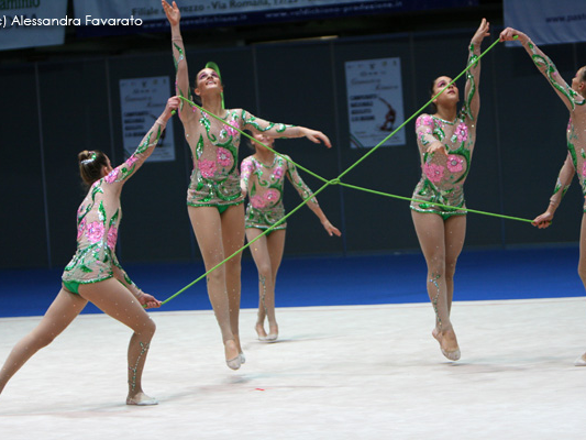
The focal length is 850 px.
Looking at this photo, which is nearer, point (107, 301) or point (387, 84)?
point (107, 301)

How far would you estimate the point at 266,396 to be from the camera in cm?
449

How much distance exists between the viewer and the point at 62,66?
14.0 m

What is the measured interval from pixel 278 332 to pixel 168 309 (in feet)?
6.66

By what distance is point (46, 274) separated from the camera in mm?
13116

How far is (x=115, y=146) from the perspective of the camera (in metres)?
13.9

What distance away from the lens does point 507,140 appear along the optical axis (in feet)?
41.3

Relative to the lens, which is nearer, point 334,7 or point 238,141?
point 238,141

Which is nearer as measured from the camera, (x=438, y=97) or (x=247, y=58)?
(x=438, y=97)

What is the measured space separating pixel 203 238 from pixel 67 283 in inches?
45.8

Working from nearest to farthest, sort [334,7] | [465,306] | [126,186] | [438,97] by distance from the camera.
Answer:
[438,97] → [465,306] → [334,7] → [126,186]

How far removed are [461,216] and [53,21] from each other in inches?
339

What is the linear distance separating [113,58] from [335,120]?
12.4ft

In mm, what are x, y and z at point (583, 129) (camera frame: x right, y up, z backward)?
(1641, 513, -4799)

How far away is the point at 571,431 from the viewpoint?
3433 mm

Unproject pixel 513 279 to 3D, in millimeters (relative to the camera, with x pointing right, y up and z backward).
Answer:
(2396, -650, -9205)

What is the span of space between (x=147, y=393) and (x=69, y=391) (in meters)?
0.49

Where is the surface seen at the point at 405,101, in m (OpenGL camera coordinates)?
(1.69, 1.79, -12.83)

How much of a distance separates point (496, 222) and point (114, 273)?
361 inches

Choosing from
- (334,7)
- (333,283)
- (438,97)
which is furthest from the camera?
(334,7)

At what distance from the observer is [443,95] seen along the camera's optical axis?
529cm

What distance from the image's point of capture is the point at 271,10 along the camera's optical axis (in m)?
11.8

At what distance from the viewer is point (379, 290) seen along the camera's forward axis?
29.7 ft
